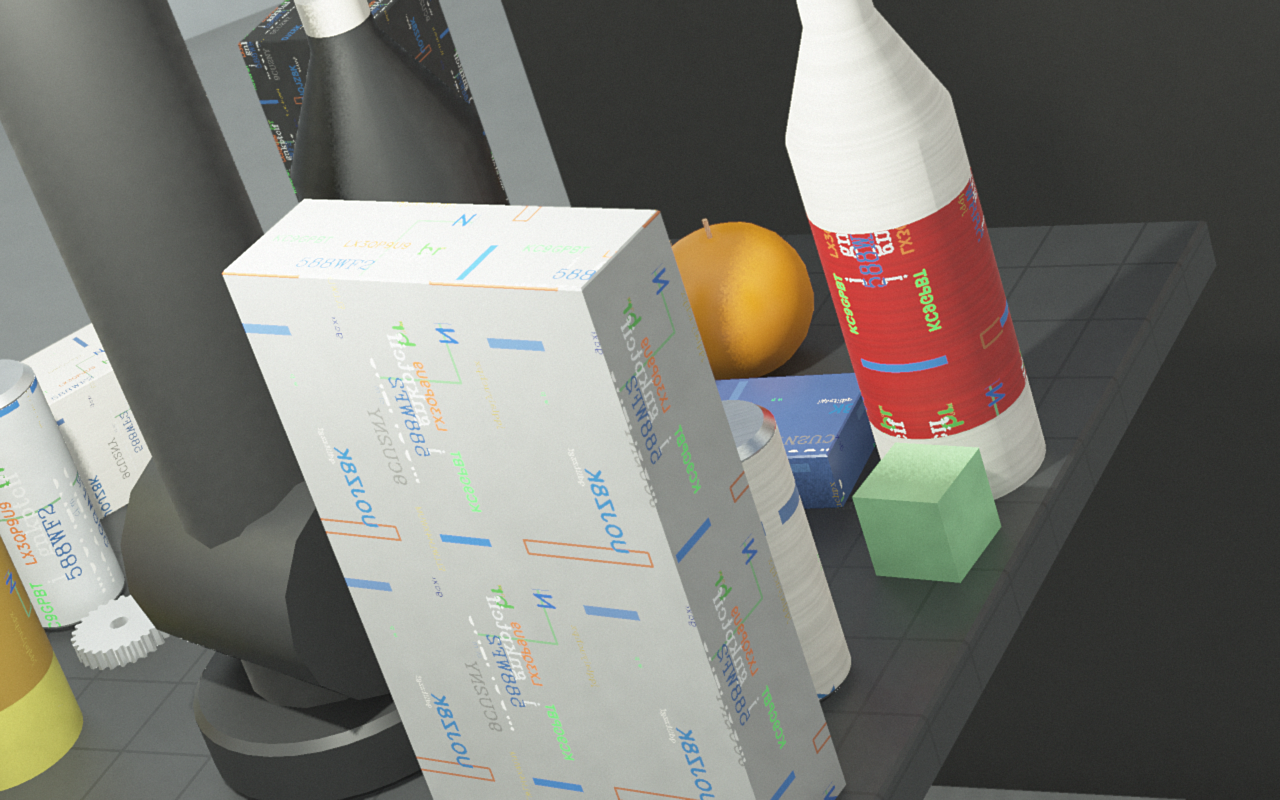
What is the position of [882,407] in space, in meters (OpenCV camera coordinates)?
(0.111, 0.003, 1.549)

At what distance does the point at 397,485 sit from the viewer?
4.452 ft

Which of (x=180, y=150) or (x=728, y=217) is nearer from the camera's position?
(x=180, y=150)

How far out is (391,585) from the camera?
4.582 feet

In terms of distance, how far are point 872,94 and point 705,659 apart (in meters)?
0.288

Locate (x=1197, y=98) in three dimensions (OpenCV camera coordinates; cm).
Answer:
(34.5, -18.7, 209.5)

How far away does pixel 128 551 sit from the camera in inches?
59.77

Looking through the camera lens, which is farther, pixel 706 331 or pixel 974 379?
pixel 706 331

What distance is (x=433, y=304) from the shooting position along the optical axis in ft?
4.210

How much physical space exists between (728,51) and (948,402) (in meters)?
0.735

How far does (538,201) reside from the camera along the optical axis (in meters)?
3.593

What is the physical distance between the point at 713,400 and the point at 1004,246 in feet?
1.601

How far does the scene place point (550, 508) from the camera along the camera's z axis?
1315mm

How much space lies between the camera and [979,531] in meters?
1.523

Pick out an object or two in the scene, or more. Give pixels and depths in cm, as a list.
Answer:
- gear [115, 635]: 166.6 cm

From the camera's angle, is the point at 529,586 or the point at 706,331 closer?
the point at 529,586

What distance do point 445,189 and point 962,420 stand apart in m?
0.258

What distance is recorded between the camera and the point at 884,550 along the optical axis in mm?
1523
